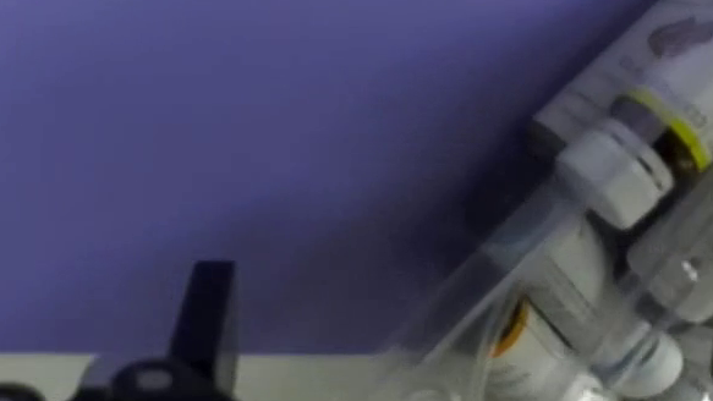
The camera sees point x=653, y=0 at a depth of 0.234 metres.
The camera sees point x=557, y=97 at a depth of 0.226 metres.
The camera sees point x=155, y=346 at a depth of 0.224 metres.
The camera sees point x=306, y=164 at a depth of 0.219 metres.
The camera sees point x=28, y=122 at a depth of 0.193 metres.
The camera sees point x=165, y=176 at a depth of 0.208 metres.
